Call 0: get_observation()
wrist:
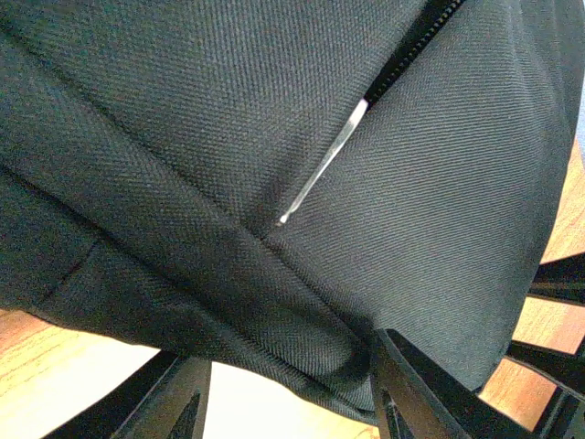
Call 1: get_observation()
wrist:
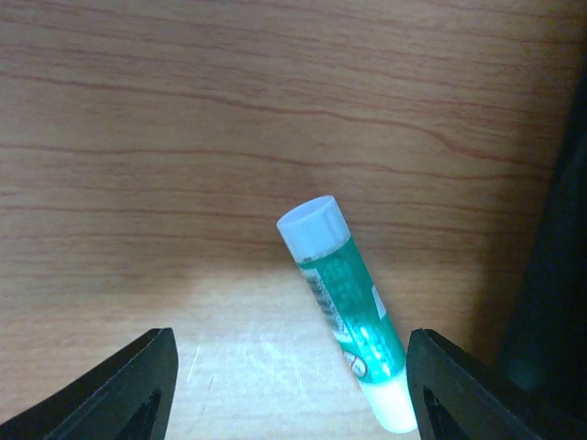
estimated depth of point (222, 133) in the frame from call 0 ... 7 cm
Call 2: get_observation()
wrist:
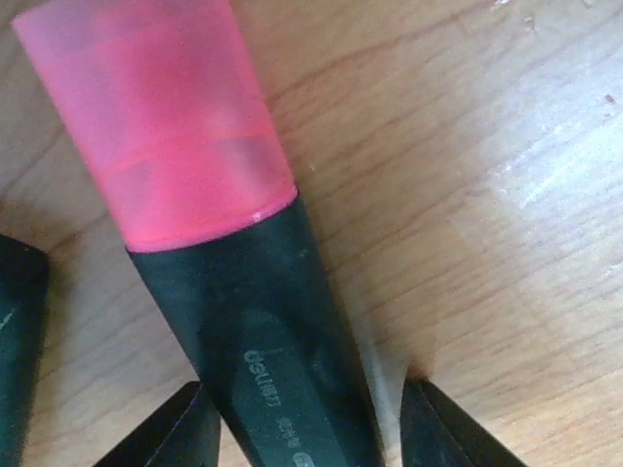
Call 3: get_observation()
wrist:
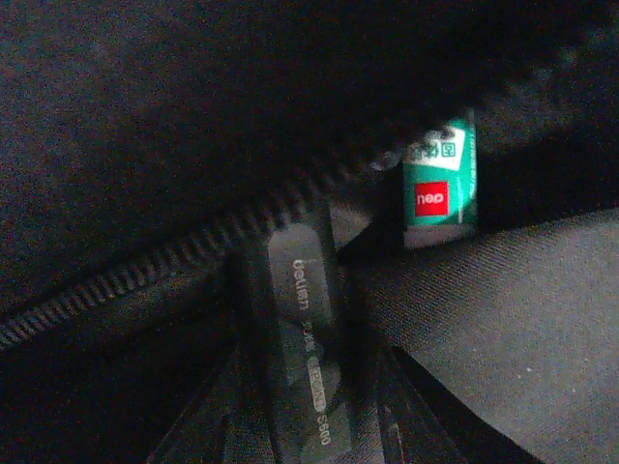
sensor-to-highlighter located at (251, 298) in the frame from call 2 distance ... 7 cm
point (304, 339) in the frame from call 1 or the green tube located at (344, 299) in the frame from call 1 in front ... the green tube located at (344, 299) in the frame from call 1
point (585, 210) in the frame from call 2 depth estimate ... 8 cm
